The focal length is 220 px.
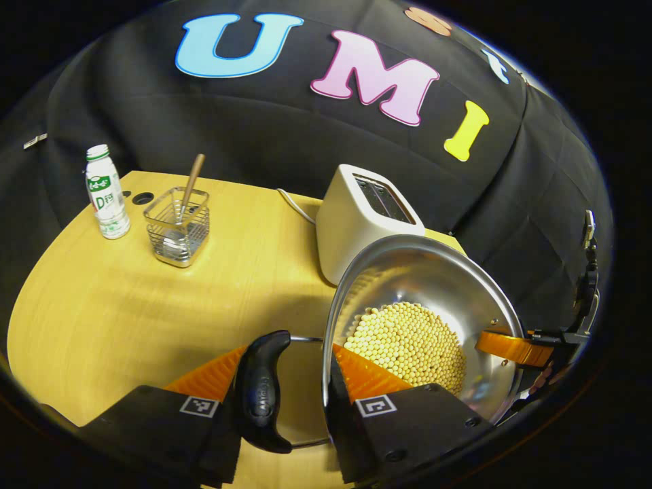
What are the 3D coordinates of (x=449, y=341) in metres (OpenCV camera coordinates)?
(0.162, 0.133, 0.217)

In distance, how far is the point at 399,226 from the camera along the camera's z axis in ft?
0.976

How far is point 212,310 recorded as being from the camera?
26.9 cm

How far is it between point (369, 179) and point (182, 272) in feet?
1.290

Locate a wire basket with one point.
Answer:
[177, 228]

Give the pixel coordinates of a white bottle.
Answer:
[105, 194]

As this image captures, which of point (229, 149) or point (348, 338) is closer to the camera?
point (348, 338)

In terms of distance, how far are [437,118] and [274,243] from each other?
683 millimetres

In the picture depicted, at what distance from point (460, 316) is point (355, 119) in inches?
23.69

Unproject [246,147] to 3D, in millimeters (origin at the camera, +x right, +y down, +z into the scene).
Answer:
(-220, -328, 557)

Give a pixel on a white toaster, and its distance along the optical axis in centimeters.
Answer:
(360, 218), 29.8 centimeters

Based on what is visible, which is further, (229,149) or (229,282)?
(229,149)

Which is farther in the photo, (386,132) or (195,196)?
(386,132)

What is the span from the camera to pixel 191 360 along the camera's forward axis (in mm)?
200

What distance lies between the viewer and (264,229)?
1.454 feet

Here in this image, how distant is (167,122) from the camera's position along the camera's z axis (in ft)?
1.342

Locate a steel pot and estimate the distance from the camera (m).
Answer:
(418, 278), 0.241 m

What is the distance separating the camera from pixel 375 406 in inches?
2.40

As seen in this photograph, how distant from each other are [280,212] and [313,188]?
24.1 centimetres

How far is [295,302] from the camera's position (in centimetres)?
33.6

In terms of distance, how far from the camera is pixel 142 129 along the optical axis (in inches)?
15.04
